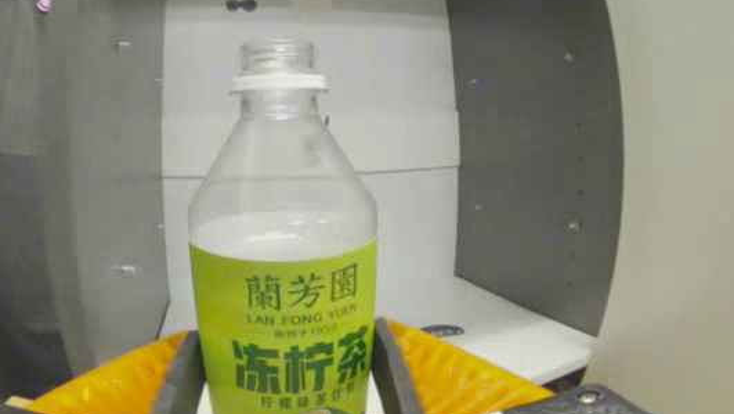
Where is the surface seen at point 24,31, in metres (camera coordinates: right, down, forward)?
(-0.740, -0.391, 0.669)

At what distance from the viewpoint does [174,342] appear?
0.444 ft

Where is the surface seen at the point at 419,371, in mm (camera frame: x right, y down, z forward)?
(17, 56, 122)

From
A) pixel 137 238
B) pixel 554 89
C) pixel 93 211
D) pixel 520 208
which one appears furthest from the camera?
pixel 520 208

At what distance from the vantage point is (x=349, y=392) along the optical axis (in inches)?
5.30

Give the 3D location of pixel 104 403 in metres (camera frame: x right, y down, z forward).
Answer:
(-0.063, 0.066, 0.094)

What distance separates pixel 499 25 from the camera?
0.416m

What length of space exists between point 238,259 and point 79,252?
0.411 ft

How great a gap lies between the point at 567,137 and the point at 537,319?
0.651 feet

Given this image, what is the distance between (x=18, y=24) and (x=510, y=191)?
101.6 centimetres

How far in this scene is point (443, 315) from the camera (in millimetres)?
458

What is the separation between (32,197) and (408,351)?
841 millimetres

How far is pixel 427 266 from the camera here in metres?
0.560

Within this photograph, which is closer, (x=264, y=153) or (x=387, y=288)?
(x=264, y=153)

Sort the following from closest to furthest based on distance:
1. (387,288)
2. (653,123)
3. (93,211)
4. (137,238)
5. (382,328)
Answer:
(382,328)
(93,211)
(653,123)
(137,238)
(387,288)

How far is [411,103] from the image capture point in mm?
511

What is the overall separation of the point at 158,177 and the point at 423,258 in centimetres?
33.1

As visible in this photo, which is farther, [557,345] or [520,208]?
[520,208]

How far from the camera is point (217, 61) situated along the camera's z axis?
1.413ft

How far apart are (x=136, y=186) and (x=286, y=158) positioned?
242 mm

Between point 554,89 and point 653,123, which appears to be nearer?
point 653,123

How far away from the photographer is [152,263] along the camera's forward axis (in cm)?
36.9

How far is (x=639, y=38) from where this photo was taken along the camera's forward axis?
0.825ft
